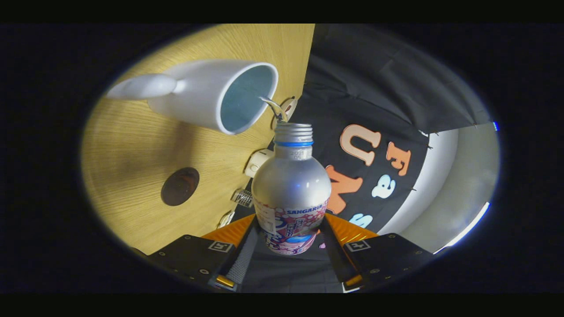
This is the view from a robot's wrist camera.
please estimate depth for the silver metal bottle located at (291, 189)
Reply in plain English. The depth of the silver metal bottle located at (291, 189) is 9.6 cm.
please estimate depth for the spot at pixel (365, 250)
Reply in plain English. The depth of the spot at pixel (365, 250) is 6.0 cm.
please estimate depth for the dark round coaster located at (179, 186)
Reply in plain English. The depth of the dark round coaster located at (179, 186) is 19.5 cm.
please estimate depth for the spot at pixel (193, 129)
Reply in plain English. The depth of the spot at pixel (193, 129) is 17.4 cm.
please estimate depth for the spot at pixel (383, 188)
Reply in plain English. The depth of the spot at pixel (383, 188) is 78.0 cm.
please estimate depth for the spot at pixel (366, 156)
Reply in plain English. The depth of the spot at pixel (366, 156) is 77.2 cm.
